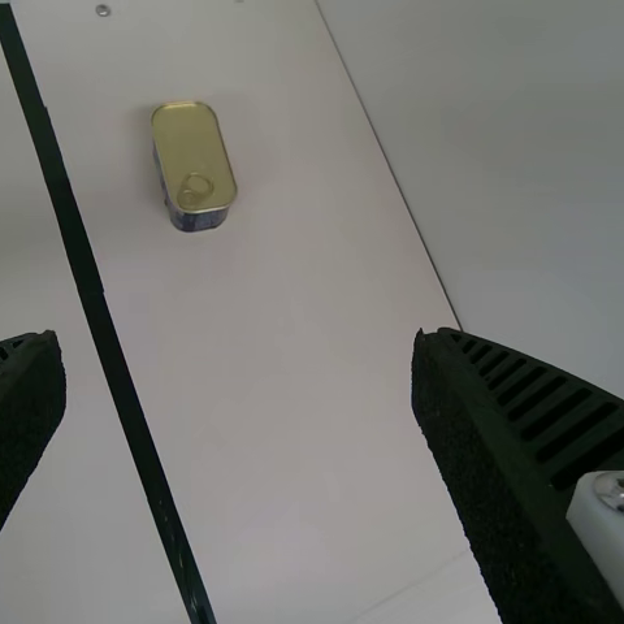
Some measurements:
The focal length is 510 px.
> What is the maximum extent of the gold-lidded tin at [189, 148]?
10.7 centimeters
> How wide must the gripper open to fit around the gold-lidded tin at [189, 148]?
5.7 centimeters
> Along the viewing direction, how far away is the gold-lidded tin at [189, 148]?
41.8 centimeters
